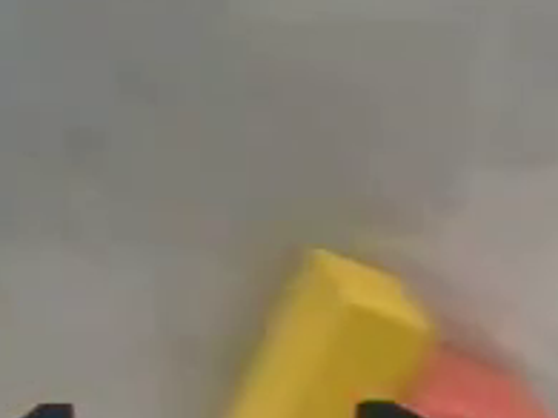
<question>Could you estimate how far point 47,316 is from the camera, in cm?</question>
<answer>14.7</answer>
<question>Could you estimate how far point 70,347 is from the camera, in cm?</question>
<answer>14.9</answer>
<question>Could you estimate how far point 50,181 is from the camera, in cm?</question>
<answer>14.1</answer>
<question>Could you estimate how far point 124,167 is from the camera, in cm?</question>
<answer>14.2</answer>
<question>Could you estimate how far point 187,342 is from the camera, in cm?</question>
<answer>15.1</answer>
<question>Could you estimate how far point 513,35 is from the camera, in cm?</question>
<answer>14.3</answer>
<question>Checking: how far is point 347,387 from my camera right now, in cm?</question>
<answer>13.2</answer>
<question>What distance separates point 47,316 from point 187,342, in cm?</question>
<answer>2.3</answer>
